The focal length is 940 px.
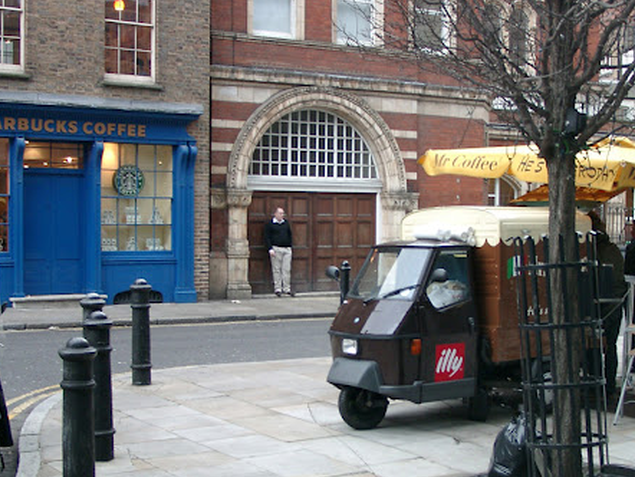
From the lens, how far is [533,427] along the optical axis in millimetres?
6423

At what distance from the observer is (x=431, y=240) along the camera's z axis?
902 centimetres

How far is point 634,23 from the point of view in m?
8.61

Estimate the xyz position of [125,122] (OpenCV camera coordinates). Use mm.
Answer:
(-3974, -2396, 19569)

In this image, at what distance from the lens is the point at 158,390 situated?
410 inches

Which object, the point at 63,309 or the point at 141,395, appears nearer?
the point at 141,395

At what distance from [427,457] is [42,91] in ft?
44.1

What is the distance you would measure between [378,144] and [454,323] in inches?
580

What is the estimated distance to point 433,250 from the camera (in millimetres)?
8632

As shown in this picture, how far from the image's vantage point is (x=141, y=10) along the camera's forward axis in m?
20.0

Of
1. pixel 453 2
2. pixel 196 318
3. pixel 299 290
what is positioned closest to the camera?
pixel 453 2

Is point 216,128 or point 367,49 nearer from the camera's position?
point 367,49

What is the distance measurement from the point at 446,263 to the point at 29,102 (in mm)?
11995

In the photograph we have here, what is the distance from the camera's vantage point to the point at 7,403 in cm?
979

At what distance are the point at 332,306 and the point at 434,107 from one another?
6425 millimetres

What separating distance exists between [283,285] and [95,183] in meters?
4.96

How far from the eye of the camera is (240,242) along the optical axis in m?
21.1

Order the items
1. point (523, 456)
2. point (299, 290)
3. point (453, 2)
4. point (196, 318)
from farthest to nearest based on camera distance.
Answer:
point (299, 290) → point (196, 318) → point (453, 2) → point (523, 456)

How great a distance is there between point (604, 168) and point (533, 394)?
316 centimetres

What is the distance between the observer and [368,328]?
8.41 meters

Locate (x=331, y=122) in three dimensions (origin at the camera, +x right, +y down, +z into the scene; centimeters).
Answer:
(33, -279, 2274)

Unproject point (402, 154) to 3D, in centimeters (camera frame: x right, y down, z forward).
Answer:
(211, -207, 2324)

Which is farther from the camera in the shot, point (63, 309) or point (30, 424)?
point (63, 309)
